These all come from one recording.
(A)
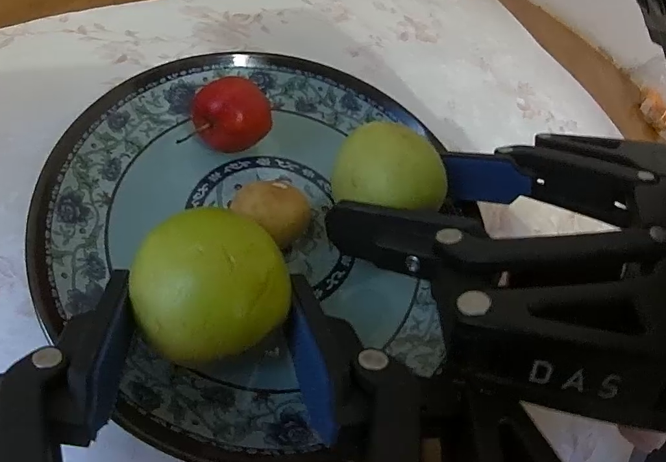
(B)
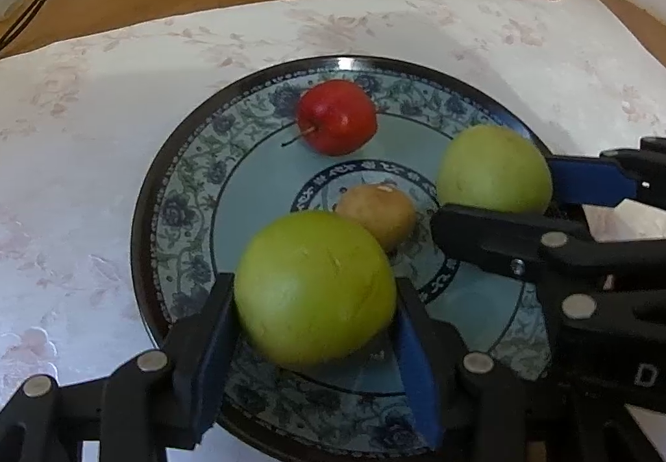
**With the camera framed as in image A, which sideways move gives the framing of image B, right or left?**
Left

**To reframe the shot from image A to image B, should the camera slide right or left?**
Left

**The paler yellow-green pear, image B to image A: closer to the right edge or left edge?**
Left edge

